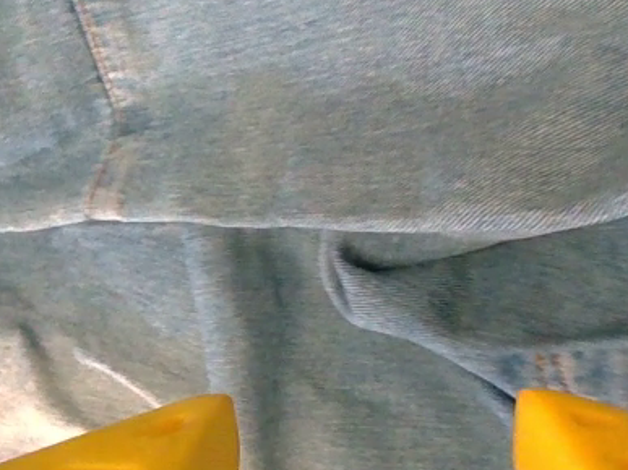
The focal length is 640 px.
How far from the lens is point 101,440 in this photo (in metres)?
0.080

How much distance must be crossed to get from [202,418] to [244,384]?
181mm

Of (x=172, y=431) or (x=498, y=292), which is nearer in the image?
(x=172, y=431)

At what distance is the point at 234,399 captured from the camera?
0.262 m

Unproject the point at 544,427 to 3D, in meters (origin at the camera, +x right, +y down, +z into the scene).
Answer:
(0.029, 0.024, 0.079)

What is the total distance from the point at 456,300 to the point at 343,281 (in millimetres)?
38

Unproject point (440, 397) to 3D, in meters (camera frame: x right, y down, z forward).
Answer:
(0.047, 0.059, 0.234)

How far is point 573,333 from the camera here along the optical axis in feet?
0.658

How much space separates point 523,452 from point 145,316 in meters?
0.214

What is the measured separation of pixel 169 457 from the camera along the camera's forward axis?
0.075 metres

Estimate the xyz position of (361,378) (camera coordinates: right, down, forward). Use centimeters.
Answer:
(1.8, 5.4, 24.4)

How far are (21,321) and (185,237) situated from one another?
0.093 meters

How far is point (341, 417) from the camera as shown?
247 millimetres

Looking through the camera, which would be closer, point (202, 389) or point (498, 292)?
point (498, 292)

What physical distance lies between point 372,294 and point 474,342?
0.119ft

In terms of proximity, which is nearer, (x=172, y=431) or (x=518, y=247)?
(x=172, y=431)

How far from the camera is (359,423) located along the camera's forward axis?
0.803 ft

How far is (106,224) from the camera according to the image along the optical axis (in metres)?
0.286

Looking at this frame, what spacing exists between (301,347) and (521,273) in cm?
9.3

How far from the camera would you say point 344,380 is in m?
0.247

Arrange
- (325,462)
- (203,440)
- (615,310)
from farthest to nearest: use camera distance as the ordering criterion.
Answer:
(325,462) → (615,310) → (203,440)

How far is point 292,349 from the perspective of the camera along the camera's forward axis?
0.254 m

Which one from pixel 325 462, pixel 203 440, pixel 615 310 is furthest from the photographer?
pixel 325 462
